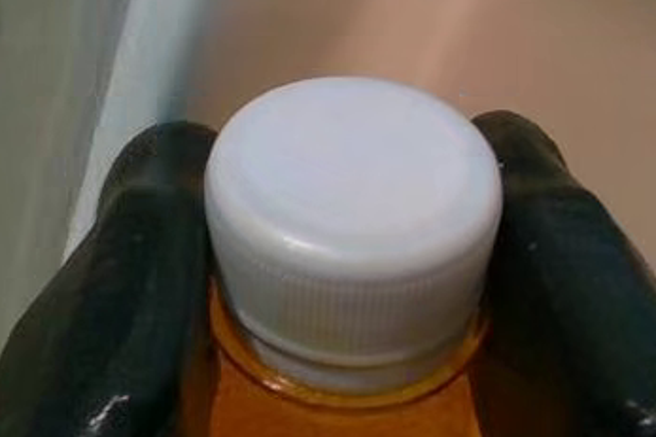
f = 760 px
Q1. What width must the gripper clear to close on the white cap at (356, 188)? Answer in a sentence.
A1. My estimate is 26 mm.

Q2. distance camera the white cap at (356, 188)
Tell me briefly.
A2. Roughly 70 mm.

